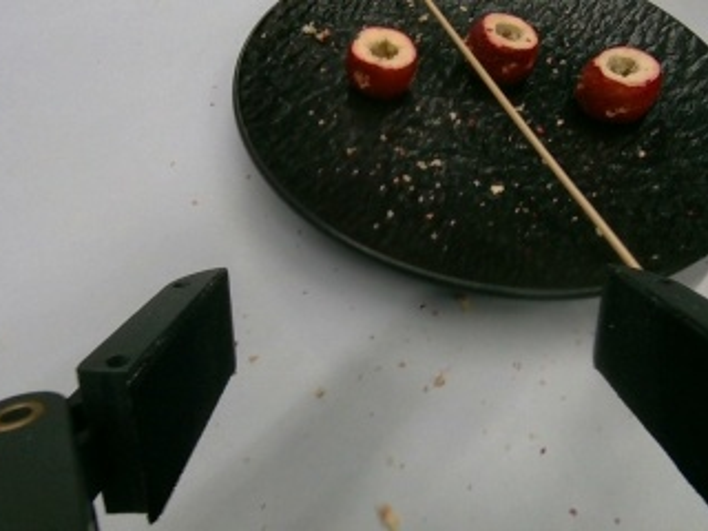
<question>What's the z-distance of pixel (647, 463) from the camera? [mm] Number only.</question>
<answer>136</answer>
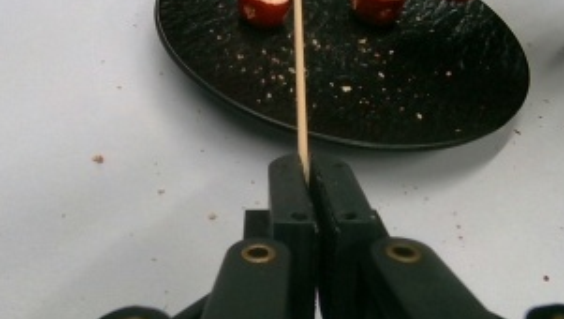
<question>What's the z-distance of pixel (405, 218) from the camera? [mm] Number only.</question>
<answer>174</answer>
